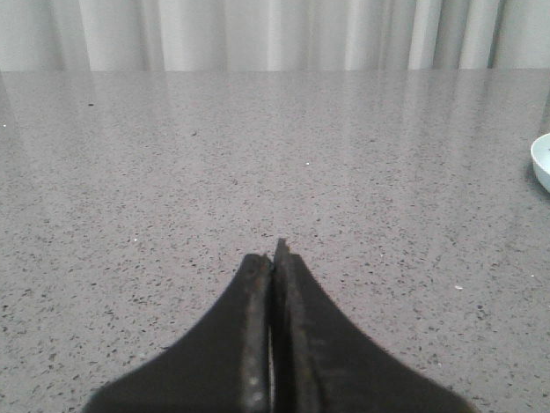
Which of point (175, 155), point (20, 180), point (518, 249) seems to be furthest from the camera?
point (175, 155)

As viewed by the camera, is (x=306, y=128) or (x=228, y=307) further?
(x=306, y=128)

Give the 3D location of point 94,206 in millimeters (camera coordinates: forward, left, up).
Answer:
(315, 131, 0)

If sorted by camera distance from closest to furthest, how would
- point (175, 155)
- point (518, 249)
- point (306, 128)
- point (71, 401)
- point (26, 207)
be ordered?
1. point (71, 401)
2. point (518, 249)
3. point (26, 207)
4. point (175, 155)
5. point (306, 128)

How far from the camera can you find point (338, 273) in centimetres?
24.4

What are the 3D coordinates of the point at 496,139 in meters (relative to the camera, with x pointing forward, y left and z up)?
(0.423, -0.217, 0.066)

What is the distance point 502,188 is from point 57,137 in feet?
1.37

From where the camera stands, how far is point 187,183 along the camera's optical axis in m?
0.34

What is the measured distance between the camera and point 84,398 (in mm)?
177

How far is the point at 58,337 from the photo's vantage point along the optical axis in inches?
8.08

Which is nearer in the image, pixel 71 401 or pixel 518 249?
pixel 71 401

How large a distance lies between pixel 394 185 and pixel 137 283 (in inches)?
8.08

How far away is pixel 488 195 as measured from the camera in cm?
32.1

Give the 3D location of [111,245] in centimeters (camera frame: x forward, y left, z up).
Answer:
(27.1, 10.2, -2.4)

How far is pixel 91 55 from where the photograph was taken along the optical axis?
714mm

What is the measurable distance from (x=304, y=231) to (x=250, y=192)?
2.67 inches

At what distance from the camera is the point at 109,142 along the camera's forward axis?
431mm

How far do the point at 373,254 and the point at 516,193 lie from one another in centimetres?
14.3

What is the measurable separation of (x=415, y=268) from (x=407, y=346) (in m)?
0.06

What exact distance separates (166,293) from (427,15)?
647mm

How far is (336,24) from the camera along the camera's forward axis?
704 mm

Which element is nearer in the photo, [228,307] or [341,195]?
[228,307]

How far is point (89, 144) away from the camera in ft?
1.39
